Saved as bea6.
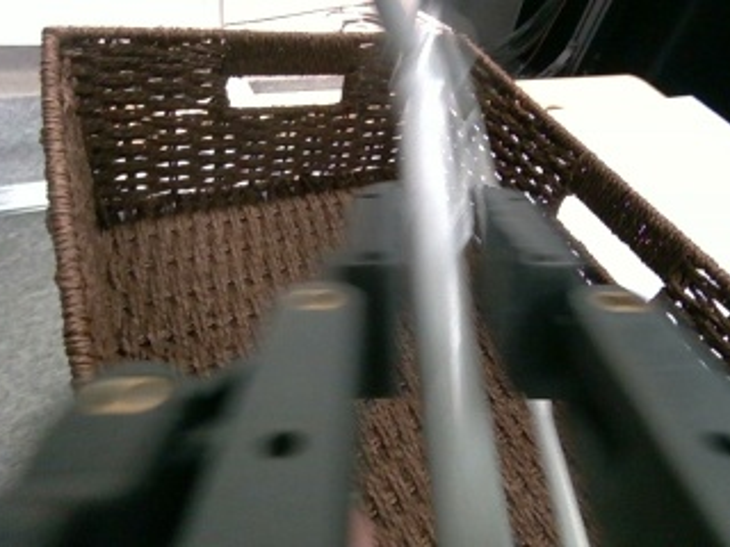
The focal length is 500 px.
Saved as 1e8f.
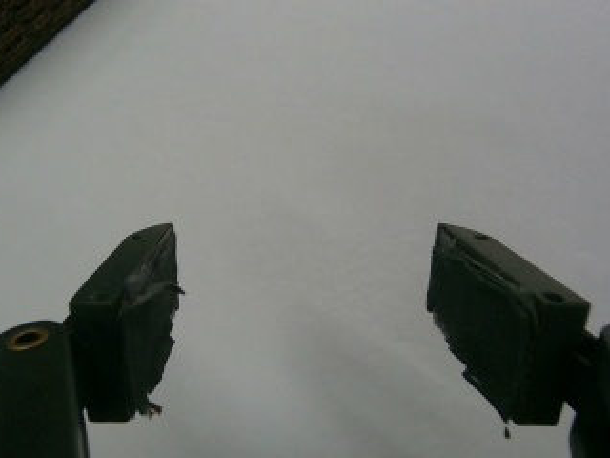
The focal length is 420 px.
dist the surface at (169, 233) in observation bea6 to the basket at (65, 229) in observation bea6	6.2 in.
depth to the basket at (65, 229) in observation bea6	6.7 in.
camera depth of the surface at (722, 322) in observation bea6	8.9 in.
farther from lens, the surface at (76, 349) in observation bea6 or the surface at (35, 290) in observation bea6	The surface at (35, 290) in observation bea6.
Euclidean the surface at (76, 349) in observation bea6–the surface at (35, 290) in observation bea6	42.6 in.
